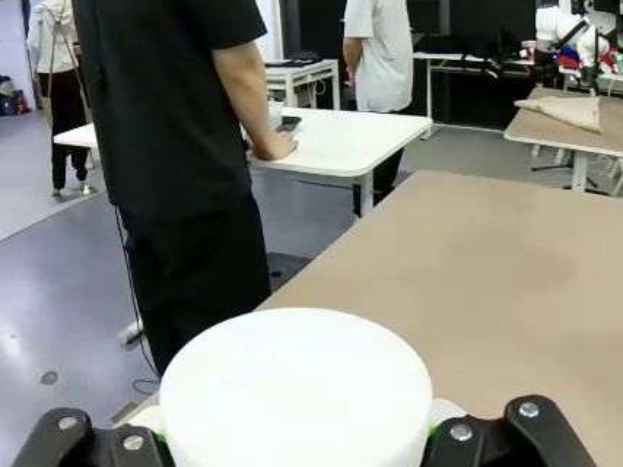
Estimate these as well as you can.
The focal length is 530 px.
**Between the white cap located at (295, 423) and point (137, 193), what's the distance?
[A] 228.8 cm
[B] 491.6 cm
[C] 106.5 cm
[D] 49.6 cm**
C

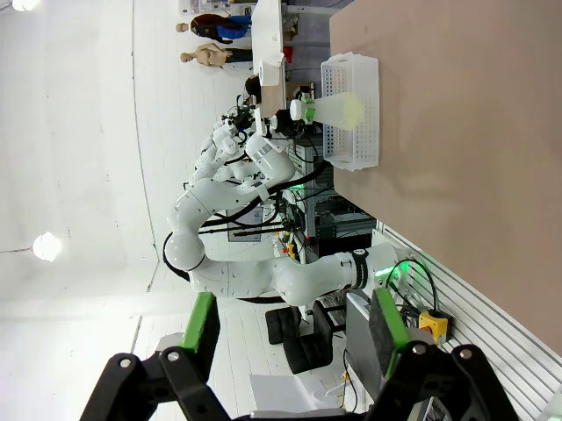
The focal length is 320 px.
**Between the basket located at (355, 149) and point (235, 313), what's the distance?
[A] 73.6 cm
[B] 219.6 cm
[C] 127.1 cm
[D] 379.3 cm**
D

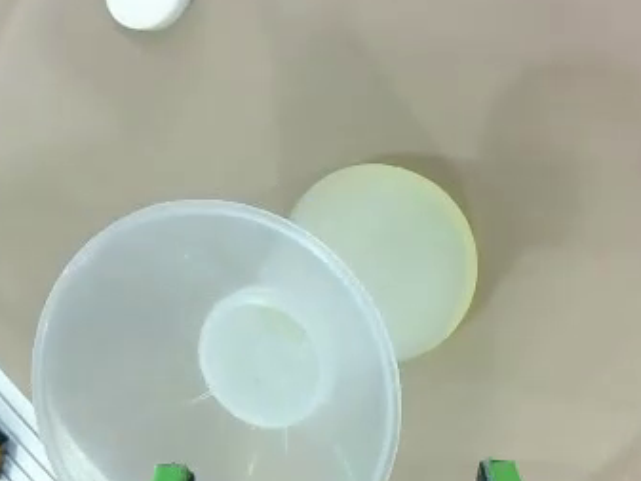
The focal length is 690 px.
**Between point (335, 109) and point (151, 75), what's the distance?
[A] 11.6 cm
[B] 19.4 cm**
A

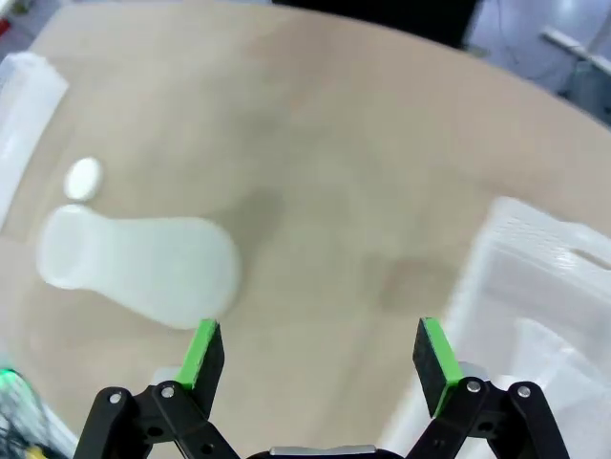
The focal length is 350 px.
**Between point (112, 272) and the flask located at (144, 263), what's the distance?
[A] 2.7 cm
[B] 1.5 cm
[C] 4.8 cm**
A

